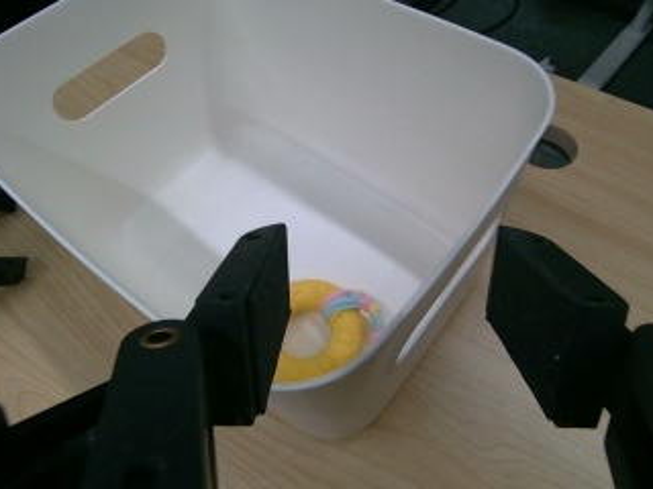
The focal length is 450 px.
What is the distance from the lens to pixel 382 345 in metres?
0.133

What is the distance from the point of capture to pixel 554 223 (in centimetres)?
30.8

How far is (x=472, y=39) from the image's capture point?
20.8cm

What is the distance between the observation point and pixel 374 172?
0.333 meters

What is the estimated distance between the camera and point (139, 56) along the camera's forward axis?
46.9 cm

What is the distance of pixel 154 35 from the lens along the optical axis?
0.486 meters

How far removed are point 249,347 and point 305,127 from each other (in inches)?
11.75

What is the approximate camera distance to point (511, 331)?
0.091 meters

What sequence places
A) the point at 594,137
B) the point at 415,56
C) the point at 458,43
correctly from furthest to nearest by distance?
the point at 594,137, the point at 415,56, the point at 458,43

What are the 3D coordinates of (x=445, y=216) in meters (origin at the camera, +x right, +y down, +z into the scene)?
(0.084, -0.019, 0.306)

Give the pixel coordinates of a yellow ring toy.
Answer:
[325, 324]

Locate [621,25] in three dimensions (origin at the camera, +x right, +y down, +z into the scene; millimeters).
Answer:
(936, -697, 1340)

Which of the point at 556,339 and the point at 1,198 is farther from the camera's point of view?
the point at 1,198

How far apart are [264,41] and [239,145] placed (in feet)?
0.305

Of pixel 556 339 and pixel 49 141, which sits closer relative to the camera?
pixel 556 339

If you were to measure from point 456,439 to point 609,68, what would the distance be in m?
1.344

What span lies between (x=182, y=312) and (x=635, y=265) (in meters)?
0.307

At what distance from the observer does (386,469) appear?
0.243 m
